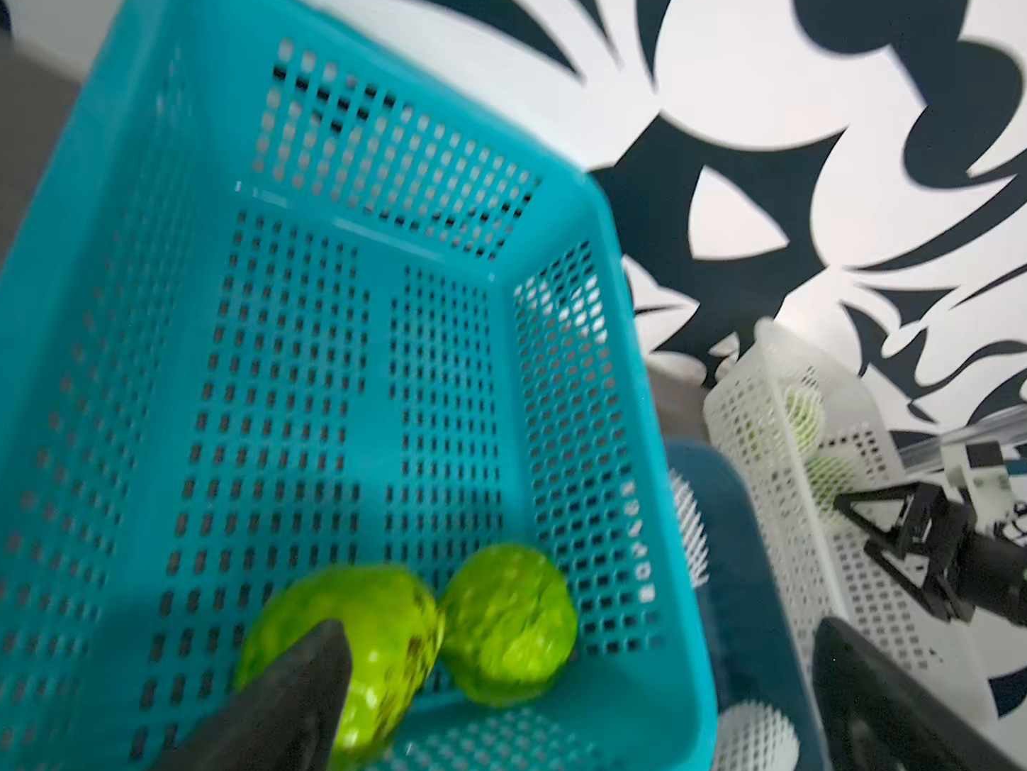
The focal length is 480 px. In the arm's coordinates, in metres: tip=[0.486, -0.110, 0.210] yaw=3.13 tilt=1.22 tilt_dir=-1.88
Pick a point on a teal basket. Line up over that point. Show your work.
Teal basket: pixel (300, 360)
Spot straight below the gripper: (368, 694)
Offset right in the picture: about -0.055 m
Offset up in the picture: about 0.151 m
Picture right, in the arm's axes = (cos(yaw), sin(yaw)) = (cos(3.13), sin(3.13)) = (-1.000, 0.012)
Picture up, in the arm's axes = (-sin(yaw), cos(yaw)) = (-0.012, -1.000)
Move = offset right * picture right + offset up * picture up = -0.055 * (-1.000, 0.012) + 0.151 * (-0.012, -1.000) = (0.053, -0.152) m
Target = tip + move = (0.486, -0.110) + (0.053, -0.152) = (0.539, -0.262) m
Length of the move = sqrt(0.053^2 + (-0.152)^2) = 0.161 m
Lined up before moving (within 0.02 m)? 0.161 >= 0.02, so no
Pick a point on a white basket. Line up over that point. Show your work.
White basket: pixel (830, 581)
Spot straight below the gripper: (368, 694)
Offset right in the picture: about 0.301 m
Offset up in the picture: about 0.078 m
Picture right, in the arm's axes = (cos(yaw), sin(yaw)) = (cos(3.13), sin(3.13)) = (-1.000, 0.012)
Picture up, in the arm's axes = (-sin(yaw), cos(yaw)) = (-0.012, -1.000)
Move = offset right * picture right + offset up * picture up = 0.301 * (-1.000, 0.012) + 0.078 * (-0.012, -1.000) = (-0.302, -0.074) m
Target = tip + move = (0.486, -0.110) + (-0.302, -0.074) = (0.184, -0.184) m
Length of the move = sqrt((-0.302)^2 + (-0.074)^2) = 0.311 m
Lined up before moving (within 0.02 m)? 0.311 >= 0.02, so no
